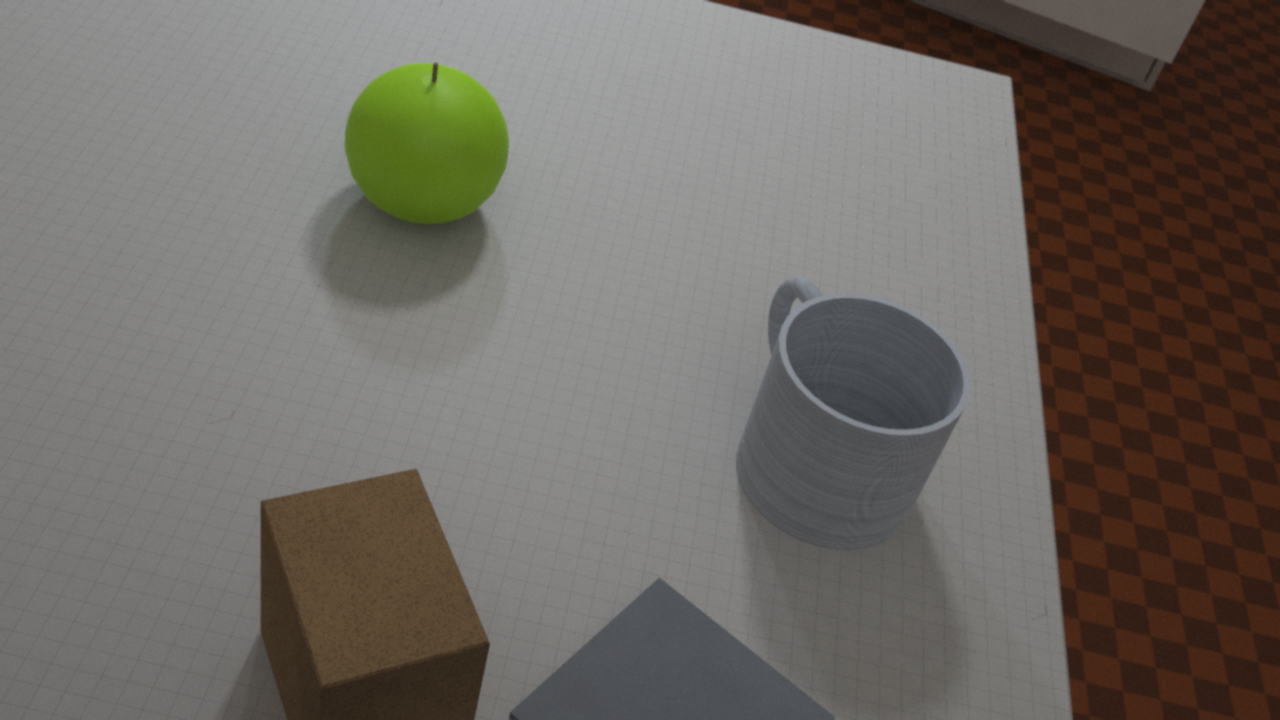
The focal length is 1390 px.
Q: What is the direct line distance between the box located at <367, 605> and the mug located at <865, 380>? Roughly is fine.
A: Around 291 mm.
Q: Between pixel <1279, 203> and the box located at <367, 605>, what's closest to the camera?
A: The box located at <367, 605>, by the look of it.
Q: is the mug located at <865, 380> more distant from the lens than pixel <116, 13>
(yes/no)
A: no
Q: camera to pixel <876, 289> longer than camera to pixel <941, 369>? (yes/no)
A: yes
